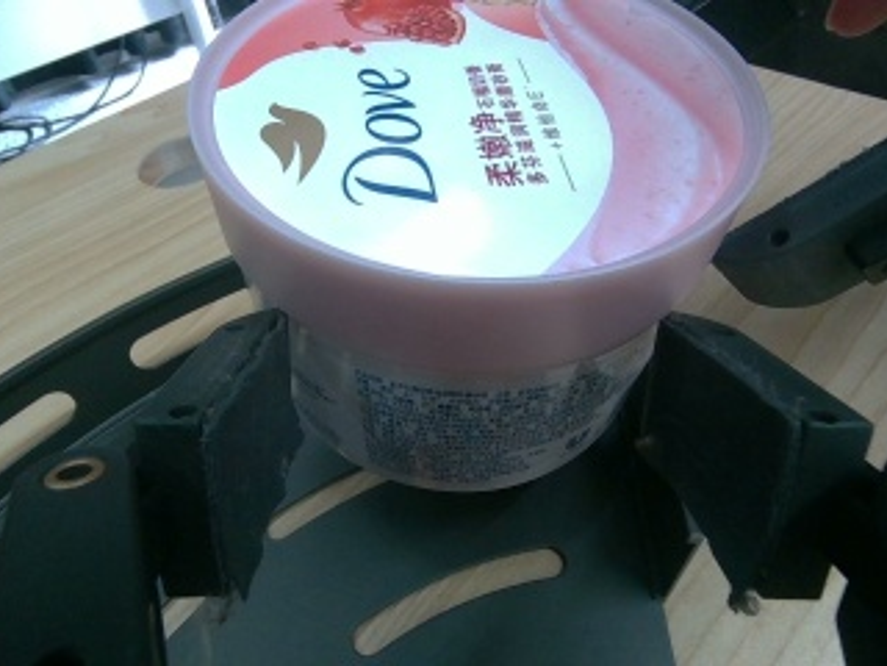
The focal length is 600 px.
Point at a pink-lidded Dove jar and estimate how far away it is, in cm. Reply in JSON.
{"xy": [483, 159], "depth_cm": 8.2}
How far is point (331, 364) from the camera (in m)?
0.090
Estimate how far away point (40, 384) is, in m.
0.173
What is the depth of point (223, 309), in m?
0.229
